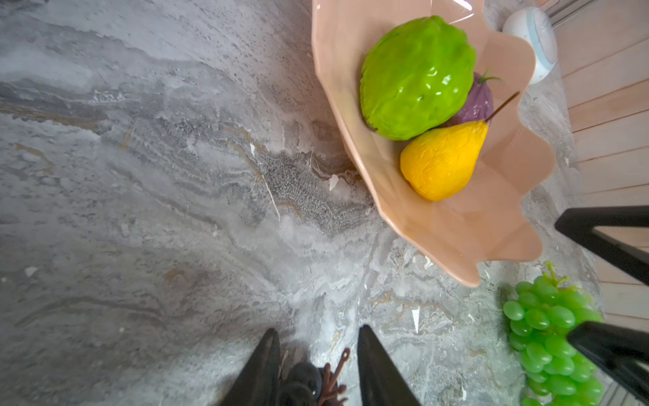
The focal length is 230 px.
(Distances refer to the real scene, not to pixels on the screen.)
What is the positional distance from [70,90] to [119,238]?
6.9 centimetres

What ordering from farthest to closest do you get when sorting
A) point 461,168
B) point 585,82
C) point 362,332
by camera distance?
point 585,82 > point 461,168 > point 362,332

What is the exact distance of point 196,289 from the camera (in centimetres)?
12.2

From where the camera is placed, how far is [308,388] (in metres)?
0.105

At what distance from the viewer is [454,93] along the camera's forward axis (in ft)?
0.467

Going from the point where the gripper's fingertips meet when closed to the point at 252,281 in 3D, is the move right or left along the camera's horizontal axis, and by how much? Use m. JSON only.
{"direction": "left", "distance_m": 0.039}

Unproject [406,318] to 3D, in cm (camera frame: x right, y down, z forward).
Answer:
(7.5, 8.6, 19.2)

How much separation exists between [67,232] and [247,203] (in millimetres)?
80

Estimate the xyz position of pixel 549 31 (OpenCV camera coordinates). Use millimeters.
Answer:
(372, -267, 367)

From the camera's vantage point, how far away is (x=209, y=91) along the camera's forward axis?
0.138 m

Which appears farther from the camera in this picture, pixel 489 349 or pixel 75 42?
pixel 489 349

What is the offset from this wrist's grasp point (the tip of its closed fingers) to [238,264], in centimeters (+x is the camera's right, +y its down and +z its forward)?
(-4.6, -2.0, 4.0)

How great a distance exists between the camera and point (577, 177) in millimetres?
464

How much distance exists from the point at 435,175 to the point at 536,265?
0.296 m

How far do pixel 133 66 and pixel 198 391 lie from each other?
6.43 inches

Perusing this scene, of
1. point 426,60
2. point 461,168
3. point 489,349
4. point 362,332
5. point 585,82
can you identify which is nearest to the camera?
point 362,332

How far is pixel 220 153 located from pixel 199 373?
11.3cm

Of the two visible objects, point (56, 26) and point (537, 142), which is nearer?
point (56, 26)

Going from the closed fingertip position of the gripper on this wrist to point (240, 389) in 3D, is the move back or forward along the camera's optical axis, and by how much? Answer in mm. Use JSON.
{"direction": "back", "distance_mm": 30}

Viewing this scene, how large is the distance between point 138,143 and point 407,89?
156 millimetres

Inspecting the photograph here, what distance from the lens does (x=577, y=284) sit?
0.392m

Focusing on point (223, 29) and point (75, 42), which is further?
point (223, 29)

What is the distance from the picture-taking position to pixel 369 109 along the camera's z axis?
0.166 meters

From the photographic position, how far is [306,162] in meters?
0.163

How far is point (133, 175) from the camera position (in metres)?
0.115

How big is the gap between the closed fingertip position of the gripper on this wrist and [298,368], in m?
0.036

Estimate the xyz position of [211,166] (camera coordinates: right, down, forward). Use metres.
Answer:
(-0.062, -0.024, 0.134)
